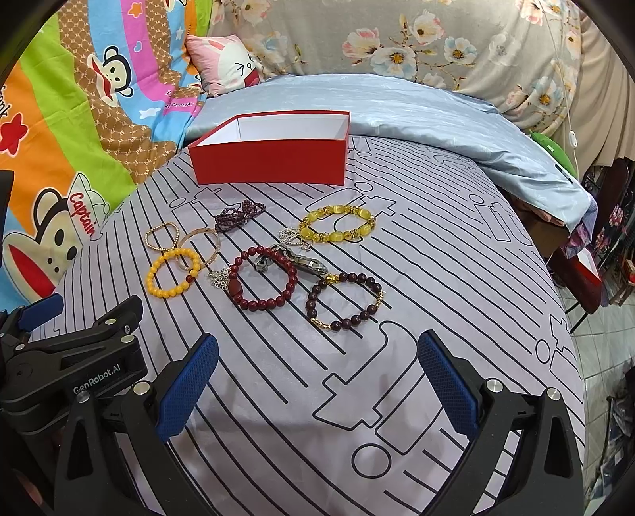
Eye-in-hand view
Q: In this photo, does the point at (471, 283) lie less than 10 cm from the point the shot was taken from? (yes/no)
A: no
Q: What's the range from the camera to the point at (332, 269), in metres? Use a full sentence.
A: The point at (332, 269) sits 0.224 m from the camera.
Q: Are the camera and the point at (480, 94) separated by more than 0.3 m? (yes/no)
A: yes
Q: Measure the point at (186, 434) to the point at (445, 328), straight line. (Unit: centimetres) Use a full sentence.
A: Measured in 3D, the distance from the point at (186, 434) to the point at (445, 328) is 21.4 cm.
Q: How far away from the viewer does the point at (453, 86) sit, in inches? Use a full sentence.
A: The camera is separated from the point at (453, 86) by 33.0 in.
